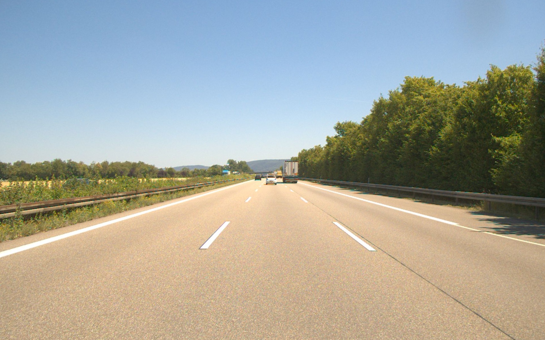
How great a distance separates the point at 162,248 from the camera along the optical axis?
33.1 ft

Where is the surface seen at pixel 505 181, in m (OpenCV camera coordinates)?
(11.12, 0.53, 23.03)

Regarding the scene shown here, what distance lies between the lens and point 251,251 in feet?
31.8

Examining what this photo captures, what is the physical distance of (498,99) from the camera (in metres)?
25.8

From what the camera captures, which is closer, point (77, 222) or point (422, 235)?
point (422, 235)

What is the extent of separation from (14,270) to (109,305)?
113 inches

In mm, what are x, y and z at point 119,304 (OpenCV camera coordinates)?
(-1781, 1492, 5731)

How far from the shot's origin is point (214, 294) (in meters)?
6.25

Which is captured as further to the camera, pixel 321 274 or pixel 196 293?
pixel 321 274

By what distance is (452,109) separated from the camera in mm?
29315

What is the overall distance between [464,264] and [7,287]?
7096mm

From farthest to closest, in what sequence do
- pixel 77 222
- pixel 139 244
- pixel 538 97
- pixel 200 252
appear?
1. pixel 538 97
2. pixel 77 222
3. pixel 139 244
4. pixel 200 252

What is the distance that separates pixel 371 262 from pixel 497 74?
21.4 meters

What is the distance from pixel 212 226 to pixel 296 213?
5950mm

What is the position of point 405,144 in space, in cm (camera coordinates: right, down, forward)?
(1047, -191, 3838)

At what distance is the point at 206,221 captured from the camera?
15974mm

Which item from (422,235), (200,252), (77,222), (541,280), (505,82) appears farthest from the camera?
(505,82)

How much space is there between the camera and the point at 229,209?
21174 millimetres

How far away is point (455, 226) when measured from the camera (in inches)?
581

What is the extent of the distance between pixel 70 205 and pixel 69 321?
39.4 feet

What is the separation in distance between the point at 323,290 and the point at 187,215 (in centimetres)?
1250

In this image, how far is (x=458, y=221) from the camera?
650 inches

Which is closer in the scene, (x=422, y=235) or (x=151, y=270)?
(x=151, y=270)
